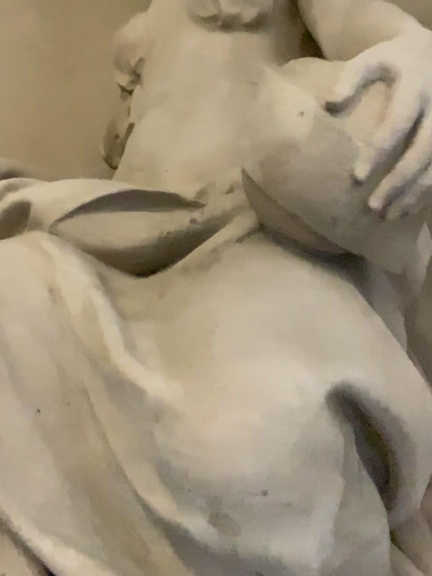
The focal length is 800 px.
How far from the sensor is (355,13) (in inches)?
69.7

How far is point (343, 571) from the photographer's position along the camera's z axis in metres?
1.17

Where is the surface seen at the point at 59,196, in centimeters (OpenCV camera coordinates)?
(-31, -18, 157)

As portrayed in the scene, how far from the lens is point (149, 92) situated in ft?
6.73

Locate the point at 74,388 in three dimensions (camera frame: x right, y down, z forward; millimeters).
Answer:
(-227, 160, 1294)

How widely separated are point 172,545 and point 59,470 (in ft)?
0.63

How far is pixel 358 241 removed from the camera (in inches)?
52.1

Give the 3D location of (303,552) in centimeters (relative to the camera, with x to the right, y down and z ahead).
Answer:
(12, 36, 112)

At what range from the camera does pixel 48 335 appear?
132cm

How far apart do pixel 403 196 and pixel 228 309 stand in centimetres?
33

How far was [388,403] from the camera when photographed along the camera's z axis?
123 cm

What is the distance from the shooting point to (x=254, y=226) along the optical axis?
1.48m

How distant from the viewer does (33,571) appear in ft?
3.65

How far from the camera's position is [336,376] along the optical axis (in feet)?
3.75

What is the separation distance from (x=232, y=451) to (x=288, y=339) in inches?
7.5

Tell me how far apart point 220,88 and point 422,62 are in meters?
0.75

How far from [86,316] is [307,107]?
483mm
